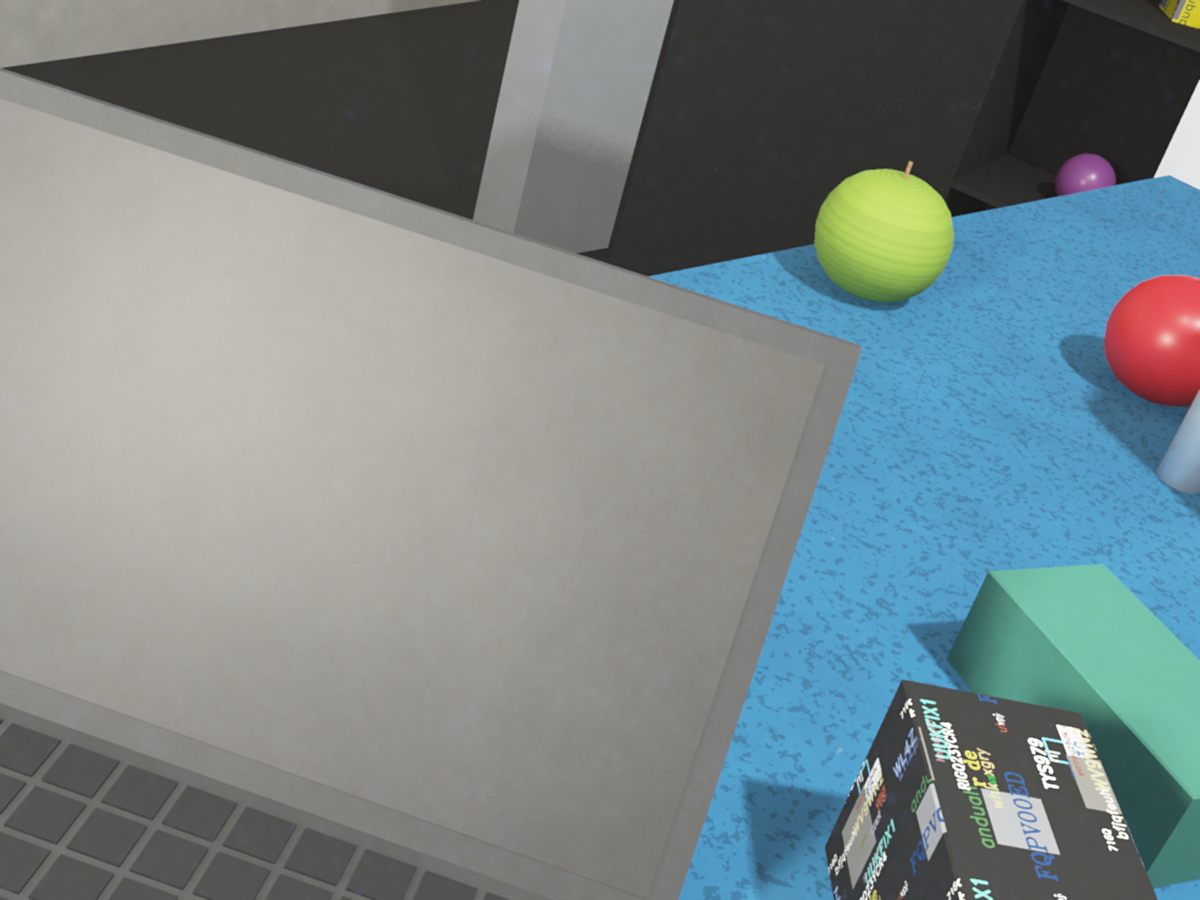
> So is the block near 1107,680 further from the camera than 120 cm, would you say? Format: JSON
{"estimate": false}
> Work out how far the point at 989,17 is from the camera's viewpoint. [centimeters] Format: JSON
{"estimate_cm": 157.7}
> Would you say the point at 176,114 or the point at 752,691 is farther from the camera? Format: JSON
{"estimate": "point at 176,114"}
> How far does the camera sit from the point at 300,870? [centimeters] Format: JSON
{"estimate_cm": 41.9}
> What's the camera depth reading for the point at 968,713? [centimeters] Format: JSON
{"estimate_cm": 44.8}
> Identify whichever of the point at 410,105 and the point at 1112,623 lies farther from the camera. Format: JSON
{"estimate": "point at 410,105"}
